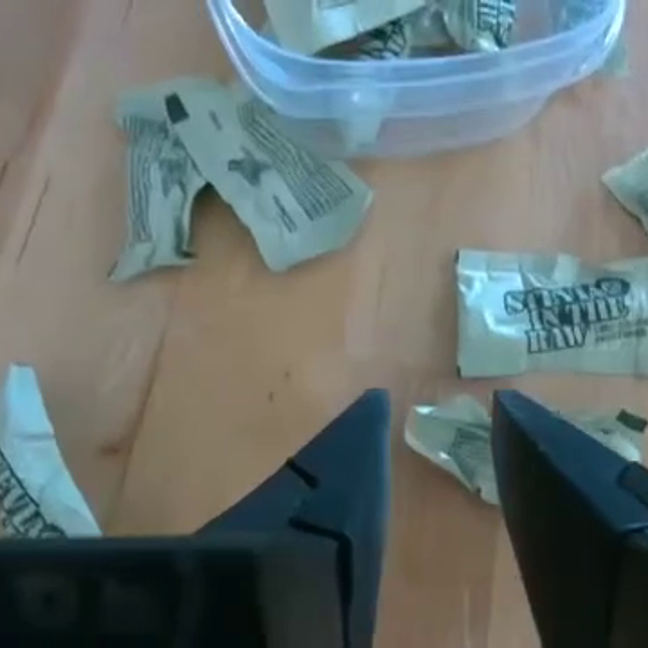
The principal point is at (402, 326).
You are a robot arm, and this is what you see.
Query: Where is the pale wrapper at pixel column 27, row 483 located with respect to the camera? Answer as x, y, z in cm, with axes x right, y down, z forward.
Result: (-7.9, 3.5, 12.5)
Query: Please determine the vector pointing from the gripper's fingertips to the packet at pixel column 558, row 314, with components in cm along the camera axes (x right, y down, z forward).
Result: (3.1, -2.0, 4.1)
